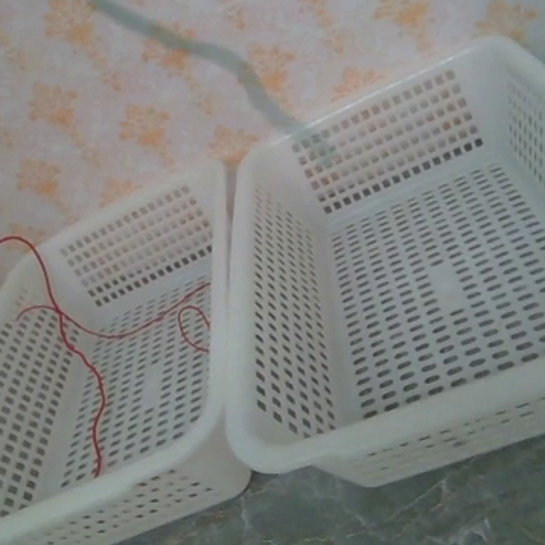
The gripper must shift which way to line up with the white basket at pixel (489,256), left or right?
right
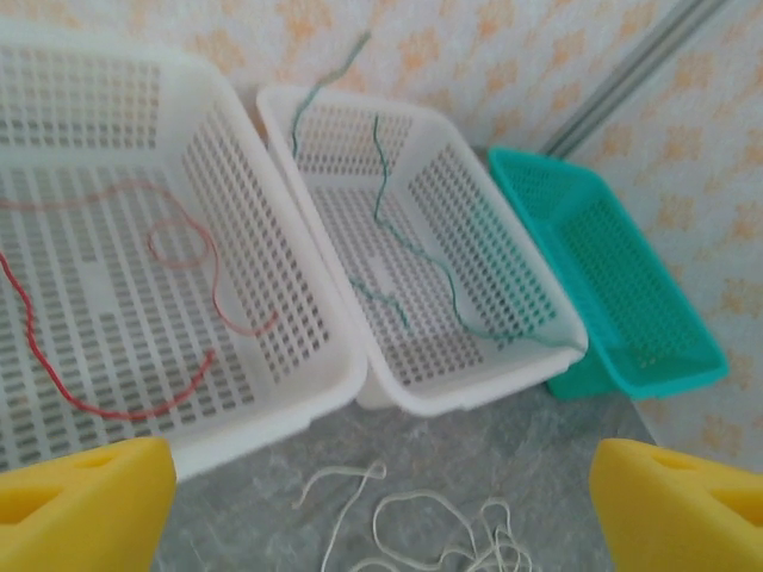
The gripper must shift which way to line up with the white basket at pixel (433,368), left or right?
right
